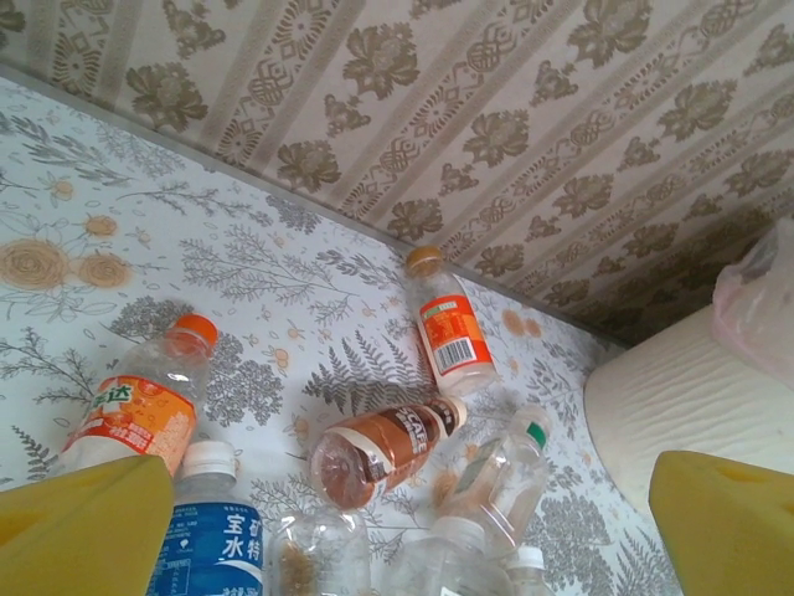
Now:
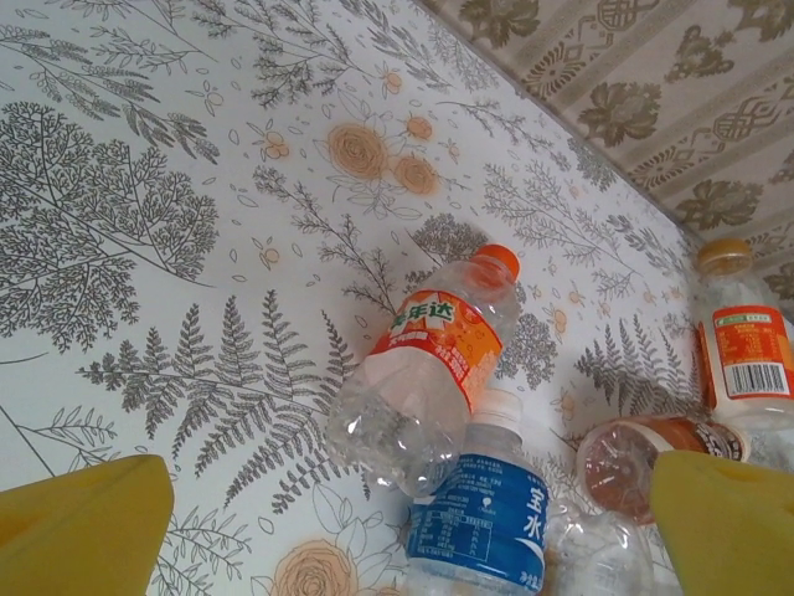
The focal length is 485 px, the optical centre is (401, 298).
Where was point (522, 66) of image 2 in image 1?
[211, 142]
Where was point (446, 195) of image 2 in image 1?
[141, 280]
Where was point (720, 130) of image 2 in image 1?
[387, 165]
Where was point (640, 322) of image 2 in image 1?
[363, 335]
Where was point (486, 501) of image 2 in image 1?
[184, 542]
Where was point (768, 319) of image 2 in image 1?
[454, 305]
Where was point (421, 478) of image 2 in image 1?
hidden
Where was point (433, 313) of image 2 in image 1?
[111, 398]
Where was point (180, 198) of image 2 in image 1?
out of view
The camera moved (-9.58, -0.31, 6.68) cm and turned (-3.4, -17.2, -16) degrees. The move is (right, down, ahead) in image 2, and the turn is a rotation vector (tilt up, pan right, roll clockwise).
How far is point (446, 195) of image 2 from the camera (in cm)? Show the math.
Same point in image 1: (141, 280)
Lens distortion: small
Corrected for the turn = (141, 280) rotated by (3.4, 17.2, 16) degrees = (321, 209)
Shift in x = 321 - 446 = -125 px
Pixels from centre = 321 - 401 = -80 px
Depth = (focal length × move right - pixels from centre × move ahead) / shift = (485 × (-9.58) - (-80) × 6.68) / (-125) = (-4646.3 - (-534.4)) / (-125) = -4111.9 / (-125) = 32.9 cm
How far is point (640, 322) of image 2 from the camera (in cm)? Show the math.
Same point in image 1: (363, 335)
Lens distortion: small
Corrected for the turn = (363, 335) rotated by (3.4, 17.2, 16) degrees = (504, 315)
Shift in x = 504 - 640 = -136 px
Pixels from centre = 504 - 401 = 103 px
Depth = (focal length × move right - pixels from centre × move ahead) / shift = (485 × (-9.58) - 103 × 6.68) / (-136) = (-4646.3 - 688.04) / (-136) = -5334.34 / (-136) = 39.2 cm
